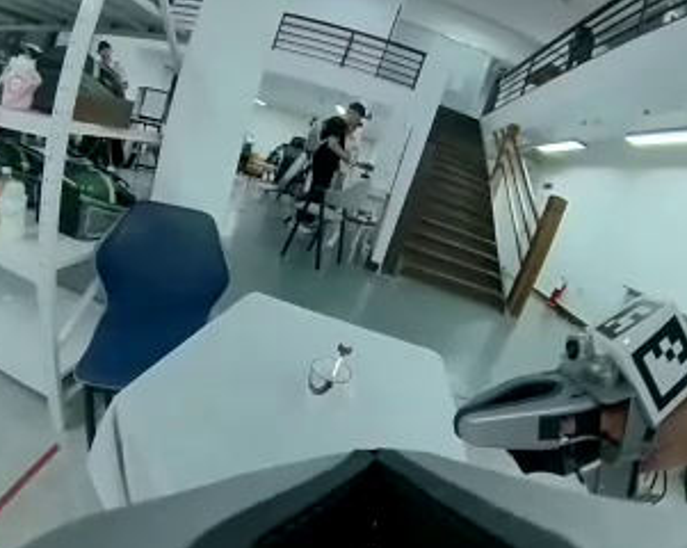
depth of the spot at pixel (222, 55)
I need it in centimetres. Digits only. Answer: 113.6
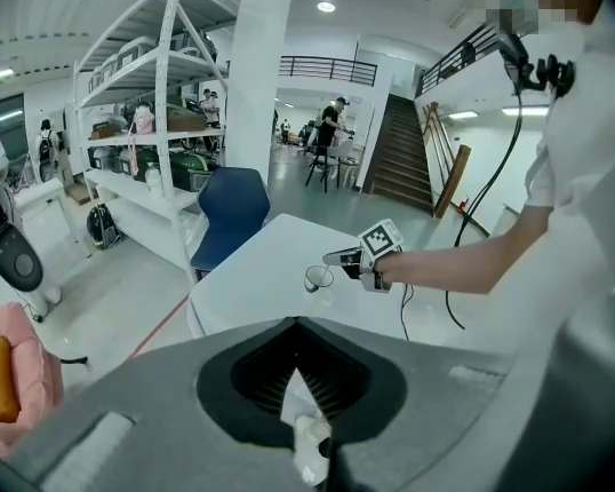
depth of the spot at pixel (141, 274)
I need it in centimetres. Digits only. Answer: 109.8
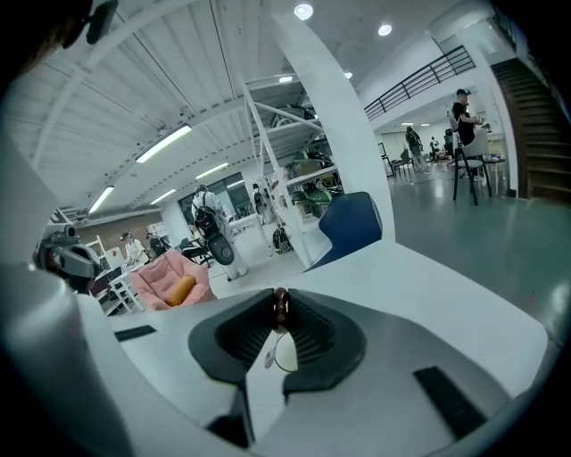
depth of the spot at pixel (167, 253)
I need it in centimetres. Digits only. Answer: 131.8
